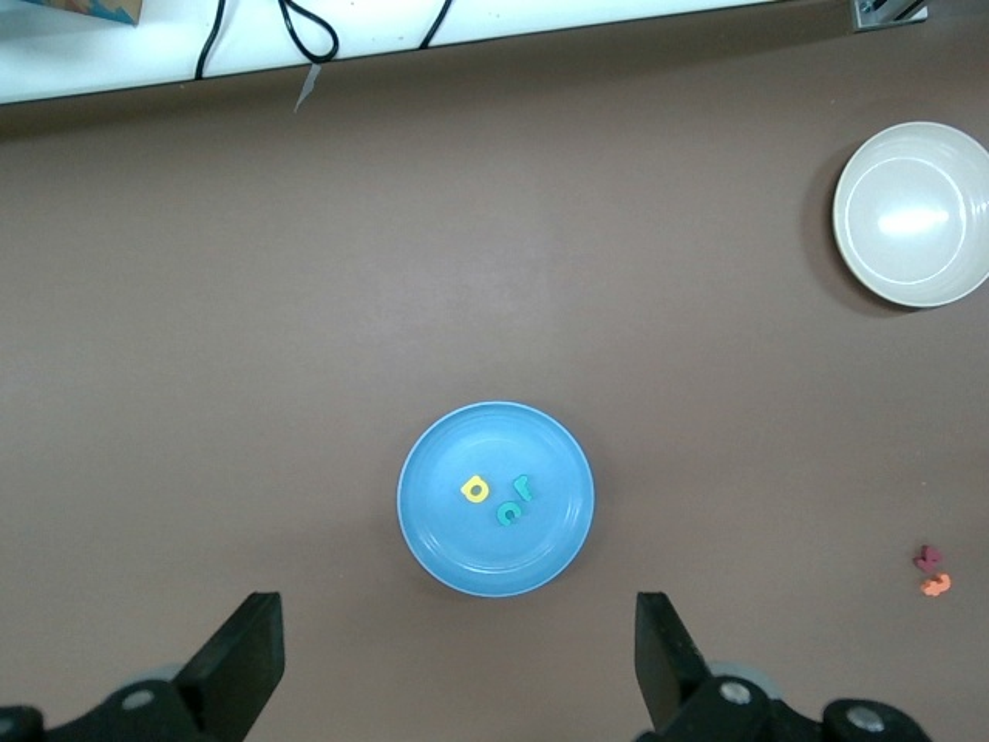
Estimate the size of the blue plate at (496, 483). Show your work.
Physical size ~ 19.7 cm
Edges: (397, 499), (592, 499)
Size in pixels = 592 - 397 = 195 px
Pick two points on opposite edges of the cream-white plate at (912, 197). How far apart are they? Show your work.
Physical size ~ 20.0 cm
Edges: (910, 122), (910, 305)
Size in pixels = 305 - 122 = 183 px
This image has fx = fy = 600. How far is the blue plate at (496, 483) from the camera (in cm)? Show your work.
Depth = focal length * physical size / size in pixels = 600 * 19.7 / 195 = 60.6 cm
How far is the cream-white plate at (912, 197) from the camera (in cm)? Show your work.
Depth = focal length * physical size / size in pixels = 600 * 20.0 / 183 = 65.6 cm
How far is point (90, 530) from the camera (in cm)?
60.2
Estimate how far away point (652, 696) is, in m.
0.132
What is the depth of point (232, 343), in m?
0.611
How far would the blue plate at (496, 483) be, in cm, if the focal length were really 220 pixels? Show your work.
Depth = focal length * physical size / size in pixels = 220 * 19.7 / 195 = 22.2 cm
